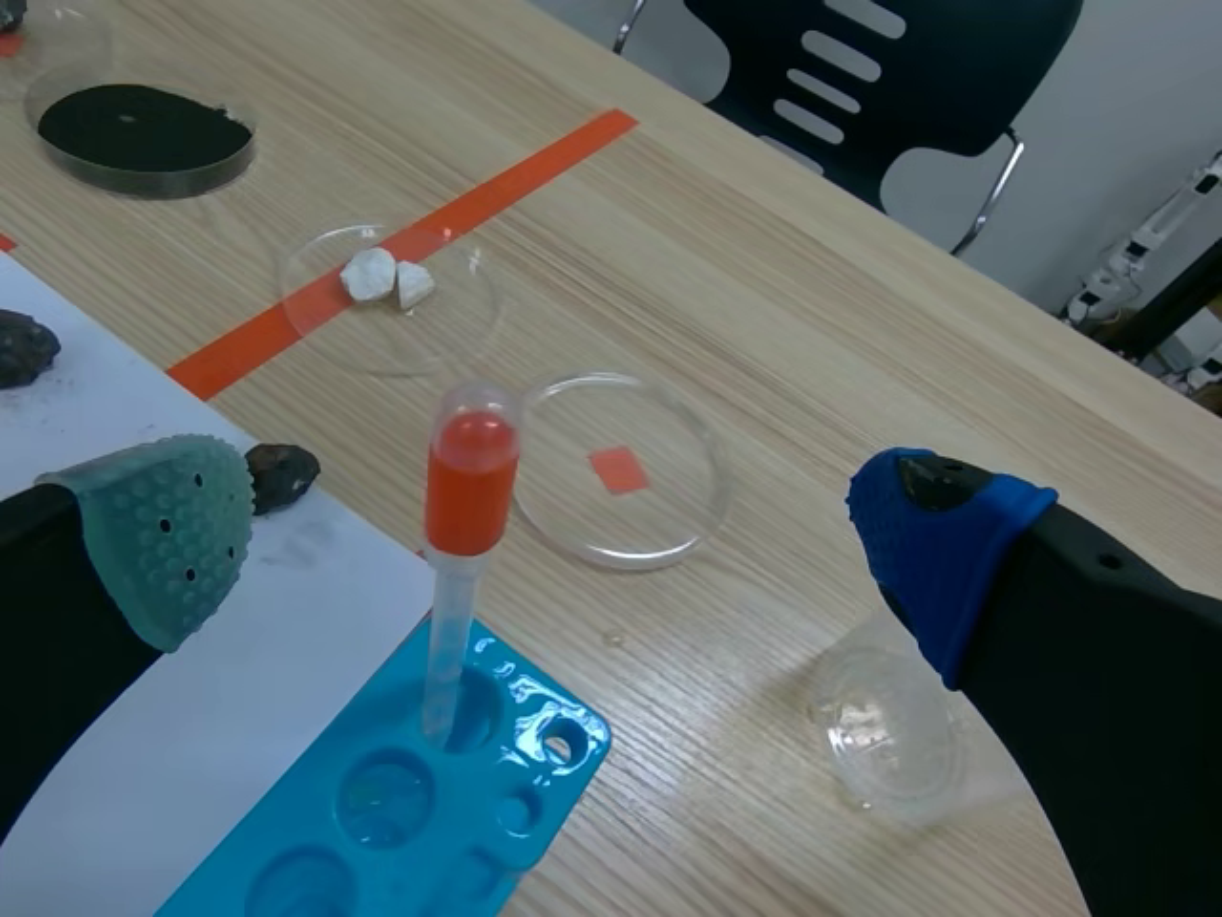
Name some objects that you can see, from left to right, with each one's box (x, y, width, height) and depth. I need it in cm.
- black rock: [0, 309, 61, 81]; 24.5 cm
- white paper sheet: [0, 256, 432, 661]; 23.7 cm
- clear petri dish: [25, 55, 233, 146]; 33.5 cm
- blue silicone mold: [158, 623, 453, 294]; 14.6 cm
- black rock: [246, 443, 75, 73]; 24.0 cm
- clear petri dish: [281, 218, 221, 158]; 32.3 cm
- white rock: [340, 248, 57, 54]; 30.8 cm
- white rock: [397, 262, 38, 51]; 31.5 cm
- plastic pipette: [422, 382, 99, 365]; 9.7 cm
- clear petri dish: [516, 373, 215, 196]; 30.2 cm
- black chair: [684, 0, 399, 256]; 97.5 cm
- clear plastic cup: [813, 609, 214, 218]; 26.1 cm

